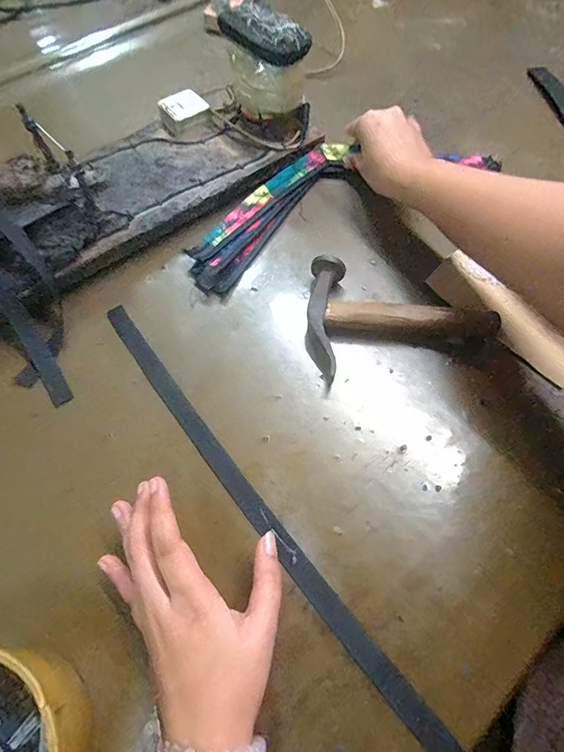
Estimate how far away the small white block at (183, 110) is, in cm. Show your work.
Edge pixels: (161, 122), (206, 100)
Real size parallel to the image plane ≈ 5.7 cm
Apparent size = √((206 - 161)² + (122 - 100)²) = 50 px
Focal length ≈ 410 px
Depth = focal length · real size / apparent size = 410 · 5.7 / 50 = 46.7 cm
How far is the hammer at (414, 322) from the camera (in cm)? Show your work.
Edge pixels: (307, 322), (501, 322)
Real size parallel to the image plane ≈ 17.7 cm
Apparent size = 501 - 307 = 194 px
Depth = focal length · real size / apparent size = 410 · 17.7 / 194 = 37.4 cm
